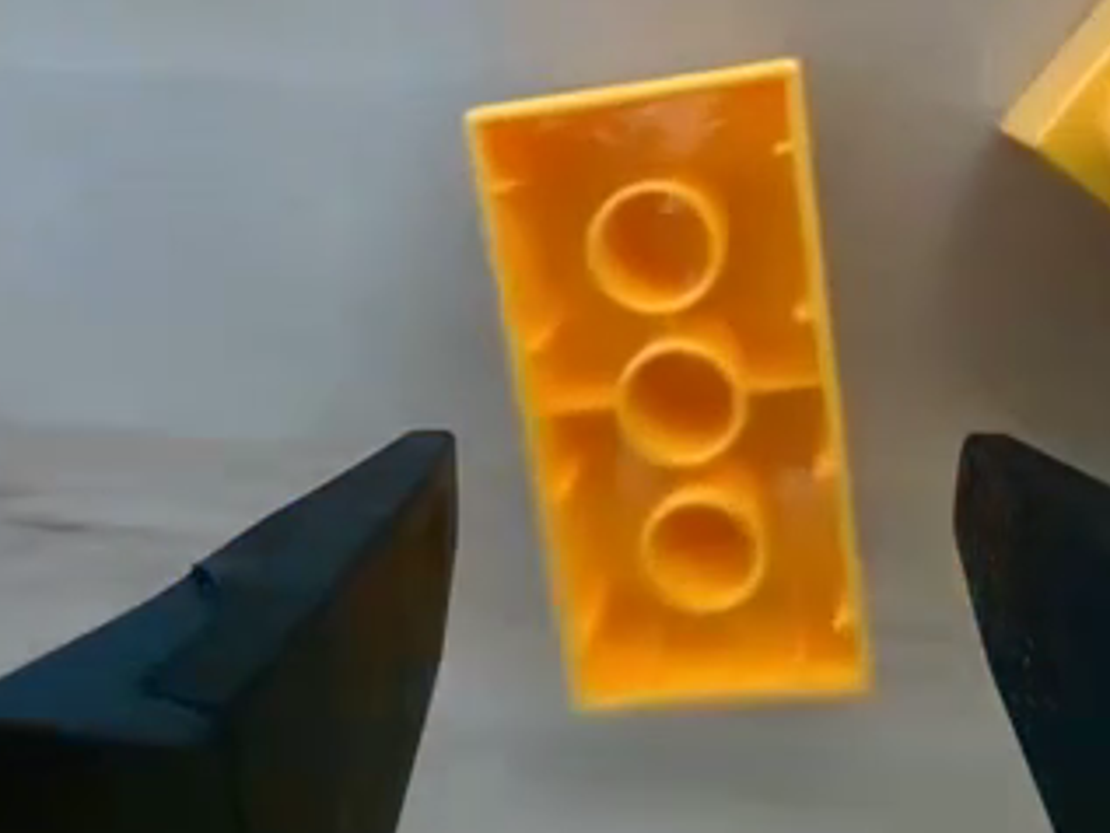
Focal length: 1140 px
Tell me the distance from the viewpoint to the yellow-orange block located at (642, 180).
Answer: 11.0 centimeters
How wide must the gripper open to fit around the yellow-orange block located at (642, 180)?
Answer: 3.1 centimeters
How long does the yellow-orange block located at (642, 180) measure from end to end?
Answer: 6.4 centimeters
